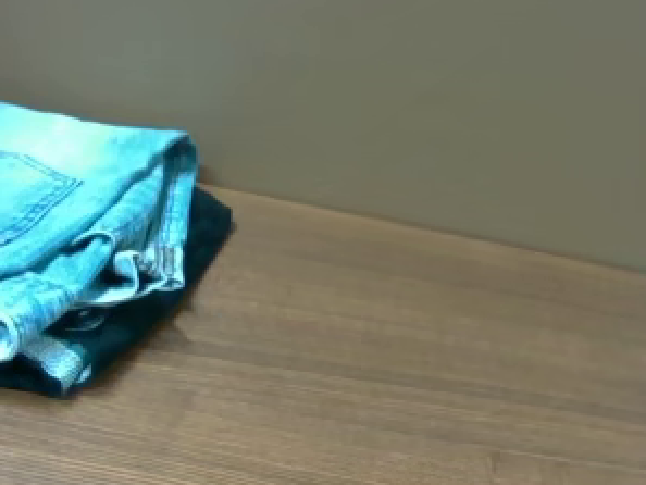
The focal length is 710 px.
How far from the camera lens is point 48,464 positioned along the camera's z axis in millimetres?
319

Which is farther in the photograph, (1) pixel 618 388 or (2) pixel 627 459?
(1) pixel 618 388

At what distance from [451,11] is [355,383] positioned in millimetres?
302

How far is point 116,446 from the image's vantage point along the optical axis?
1.099 feet

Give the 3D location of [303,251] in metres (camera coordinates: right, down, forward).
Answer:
(-0.014, 0.007, 0.549)

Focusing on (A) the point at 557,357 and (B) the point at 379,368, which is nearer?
(B) the point at 379,368

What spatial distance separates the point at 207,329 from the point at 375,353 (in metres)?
0.105

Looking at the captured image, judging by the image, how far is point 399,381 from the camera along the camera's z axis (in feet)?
1.378

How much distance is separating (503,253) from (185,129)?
0.293 meters

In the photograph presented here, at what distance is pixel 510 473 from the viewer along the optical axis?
0.362 meters

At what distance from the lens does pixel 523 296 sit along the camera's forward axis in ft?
1.783

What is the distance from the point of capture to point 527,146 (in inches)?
23.09

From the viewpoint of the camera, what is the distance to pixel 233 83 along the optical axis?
594 millimetres

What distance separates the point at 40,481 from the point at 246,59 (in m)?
0.378

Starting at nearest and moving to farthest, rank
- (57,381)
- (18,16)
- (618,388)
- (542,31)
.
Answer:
1. (57,381)
2. (618,388)
3. (542,31)
4. (18,16)

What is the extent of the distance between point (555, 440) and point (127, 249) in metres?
0.276

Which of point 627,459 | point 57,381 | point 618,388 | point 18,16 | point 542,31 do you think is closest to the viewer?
point 57,381

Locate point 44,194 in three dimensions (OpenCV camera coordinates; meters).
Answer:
(-0.178, -0.030, 0.468)

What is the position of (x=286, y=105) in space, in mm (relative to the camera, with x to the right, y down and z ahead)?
(-30, -112, 597)

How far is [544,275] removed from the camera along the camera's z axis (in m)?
0.587

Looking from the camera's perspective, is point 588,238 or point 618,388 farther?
point 588,238

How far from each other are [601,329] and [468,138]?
0.190 metres

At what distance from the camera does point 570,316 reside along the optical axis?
1.730ft
